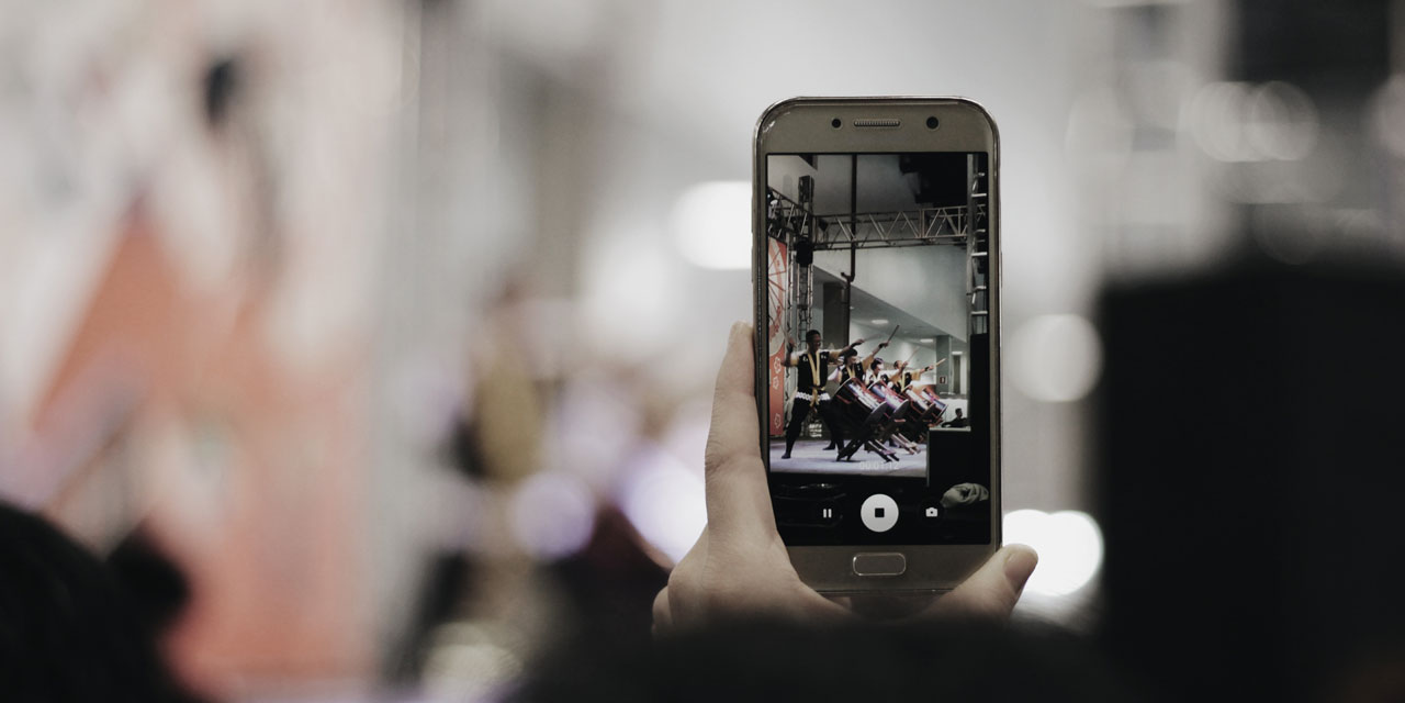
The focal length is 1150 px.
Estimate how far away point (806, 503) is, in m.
0.328
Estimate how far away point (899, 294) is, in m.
0.342
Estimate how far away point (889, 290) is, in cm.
34.2
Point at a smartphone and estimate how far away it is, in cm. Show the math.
Pixel: (879, 337)
Endpoints: (872, 97), (888, 587)
Apparent size = √((888 − 872)² + (587 − 97)²) = 490 px
Actual size ≈ 14.1 cm
Depth = focal length × actual size / apparent size = 1150 × 14.1 / 490 = 33.1 cm
